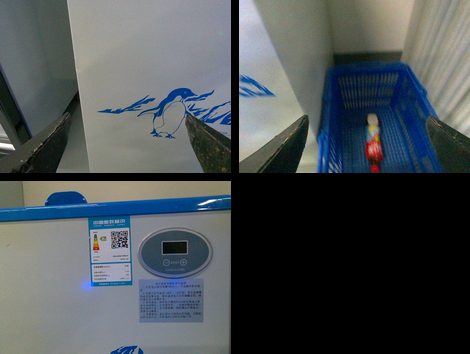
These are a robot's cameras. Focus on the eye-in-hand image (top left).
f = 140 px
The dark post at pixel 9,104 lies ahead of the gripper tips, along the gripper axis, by 248 mm.
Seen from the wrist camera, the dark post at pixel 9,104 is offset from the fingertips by 307 mm left.
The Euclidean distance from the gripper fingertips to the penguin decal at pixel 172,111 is 199 mm.
